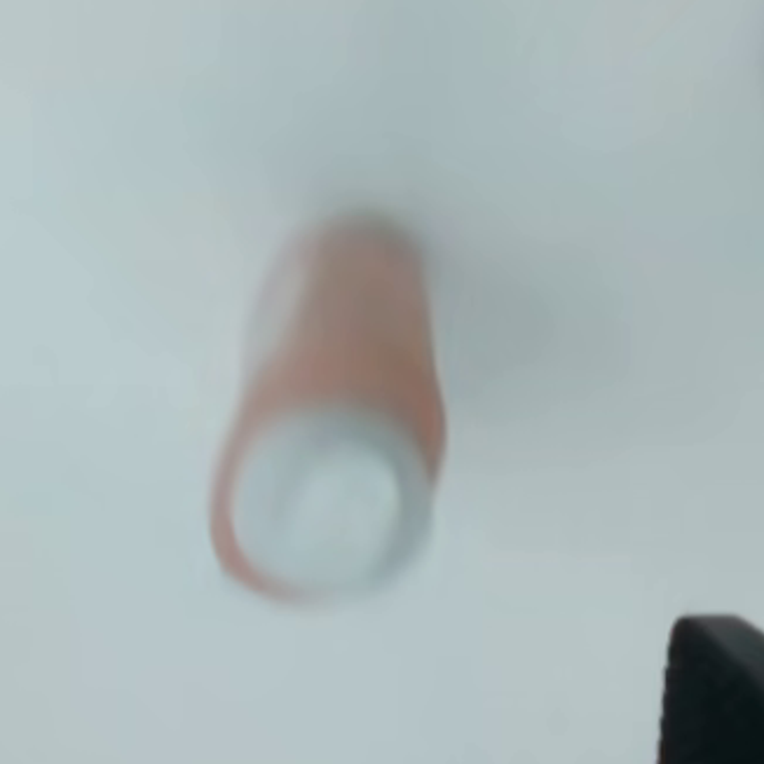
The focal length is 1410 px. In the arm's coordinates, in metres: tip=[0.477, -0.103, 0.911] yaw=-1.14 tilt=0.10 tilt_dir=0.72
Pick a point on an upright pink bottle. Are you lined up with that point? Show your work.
Upright pink bottle: pixel (333, 411)
Where the gripper would land: (223, 230)
Error right in the image ≈ 0.014 m
Error up in the image ≈ -0.002 m
Image right, in the arm's axes = (cos(yaw), sin(yaw)) = (cos(-1.14), sin(-1.14)) = (0.418, -0.909)
Image up, in the arm's axes = (-sin(yaw), cos(yaw)) = (0.909, 0.418)
Move = error right × image right + error up × image up = 0.014 × (0.418, -0.909) + (-0.002) × (0.909, 0.418) = (0.004, -0.014) m
Target = tip + move = (0.477, -0.103) + (0.004, -0.014) = (0.481, -0.117) m
Length of the move = √(0.004² + (-0.014)²) = 0.015 m
Lined up (within 0.02 m)? 0.015 < 0.02, so yes
